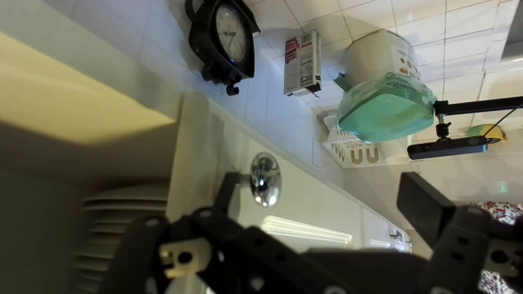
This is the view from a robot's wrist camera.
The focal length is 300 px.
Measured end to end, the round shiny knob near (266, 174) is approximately 29 mm.
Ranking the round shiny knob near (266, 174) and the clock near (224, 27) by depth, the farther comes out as the clock.
